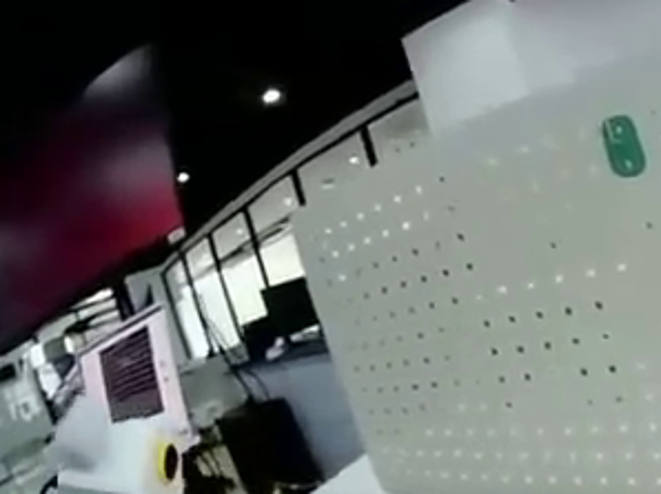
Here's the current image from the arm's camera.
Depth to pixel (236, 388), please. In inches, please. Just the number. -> 118.3
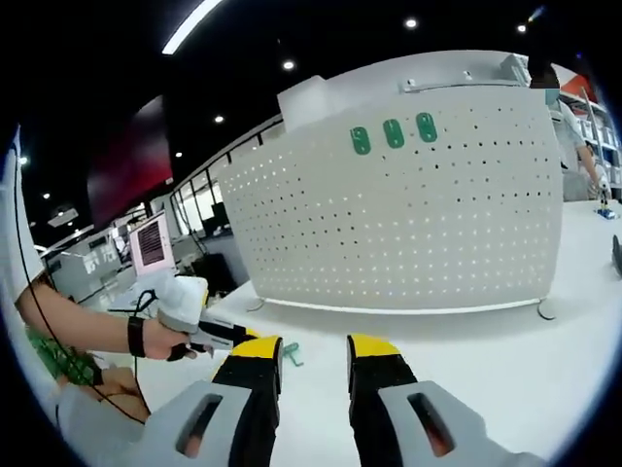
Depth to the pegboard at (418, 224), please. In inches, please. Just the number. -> 11.3
